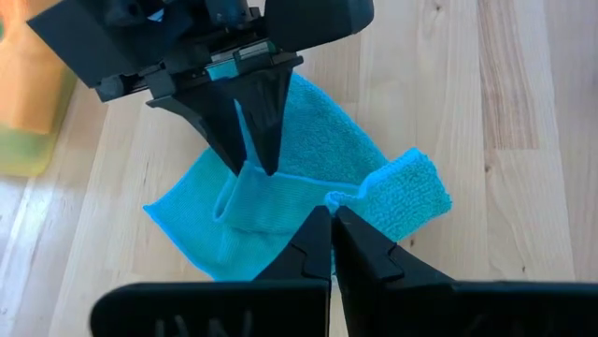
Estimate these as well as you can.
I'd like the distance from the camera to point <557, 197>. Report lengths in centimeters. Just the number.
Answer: 19.9
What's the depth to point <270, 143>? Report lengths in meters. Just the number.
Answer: 0.204
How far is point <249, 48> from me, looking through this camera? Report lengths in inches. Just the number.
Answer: 6.7
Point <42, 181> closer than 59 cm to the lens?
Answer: yes
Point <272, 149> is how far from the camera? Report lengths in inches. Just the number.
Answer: 8.1
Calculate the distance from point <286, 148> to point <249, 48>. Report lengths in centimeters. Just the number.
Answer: 10.3
